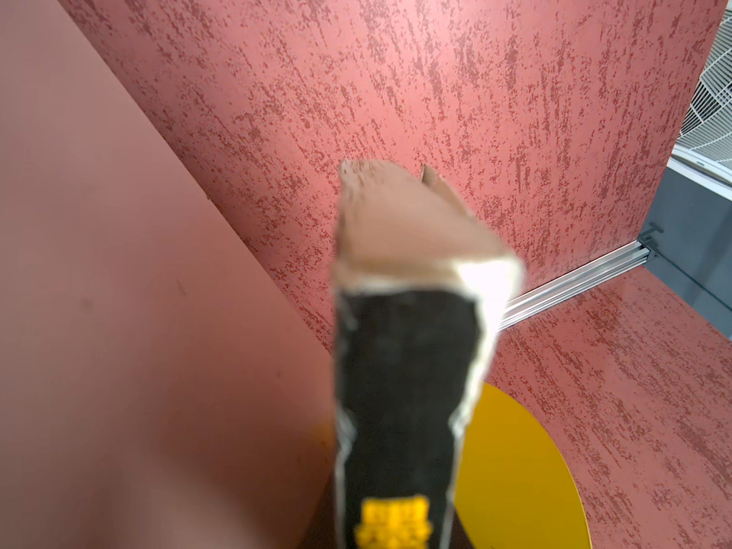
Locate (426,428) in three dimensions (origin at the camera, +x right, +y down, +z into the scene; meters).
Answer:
(0.010, 0.022, 0.048)

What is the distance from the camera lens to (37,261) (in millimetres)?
95

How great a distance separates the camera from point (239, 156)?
330mm

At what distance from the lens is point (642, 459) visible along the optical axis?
451 mm

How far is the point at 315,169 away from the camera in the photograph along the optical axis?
0.354 meters

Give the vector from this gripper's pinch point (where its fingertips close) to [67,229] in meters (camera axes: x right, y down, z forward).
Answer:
(-0.102, -0.064, 0.013)

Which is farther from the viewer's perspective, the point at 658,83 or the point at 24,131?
the point at 658,83

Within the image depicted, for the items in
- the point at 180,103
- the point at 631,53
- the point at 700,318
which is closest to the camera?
the point at 180,103

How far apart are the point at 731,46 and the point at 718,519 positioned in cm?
176.6

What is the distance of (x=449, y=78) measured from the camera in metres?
0.314

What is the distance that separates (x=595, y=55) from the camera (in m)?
0.325

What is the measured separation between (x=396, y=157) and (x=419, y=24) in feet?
0.390

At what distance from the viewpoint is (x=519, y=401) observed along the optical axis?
567 mm

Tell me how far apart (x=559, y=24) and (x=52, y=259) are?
1.385ft

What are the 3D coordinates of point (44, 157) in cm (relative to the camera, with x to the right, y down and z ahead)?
(-10.8, -3.7, 11.1)

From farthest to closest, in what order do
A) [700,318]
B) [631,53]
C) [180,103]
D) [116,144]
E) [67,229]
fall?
[700,318] > [631,53] > [180,103] > [116,144] > [67,229]

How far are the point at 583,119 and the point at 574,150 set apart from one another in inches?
1.64

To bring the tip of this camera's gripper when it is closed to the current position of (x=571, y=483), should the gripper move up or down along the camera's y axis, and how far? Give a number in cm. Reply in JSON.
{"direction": "down", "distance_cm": 6.4}

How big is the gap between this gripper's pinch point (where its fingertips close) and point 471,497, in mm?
143

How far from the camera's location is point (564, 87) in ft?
1.125

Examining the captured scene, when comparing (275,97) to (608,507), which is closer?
(275,97)

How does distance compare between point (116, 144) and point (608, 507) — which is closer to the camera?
point (116, 144)

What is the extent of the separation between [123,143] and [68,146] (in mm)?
29

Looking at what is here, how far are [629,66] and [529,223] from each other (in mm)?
212

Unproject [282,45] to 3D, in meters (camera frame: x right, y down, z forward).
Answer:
(-0.072, -0.187, 0.273)

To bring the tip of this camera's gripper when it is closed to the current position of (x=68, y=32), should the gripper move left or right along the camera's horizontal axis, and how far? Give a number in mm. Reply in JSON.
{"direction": "left", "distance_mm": 138}

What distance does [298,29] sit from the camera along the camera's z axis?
0.268 m
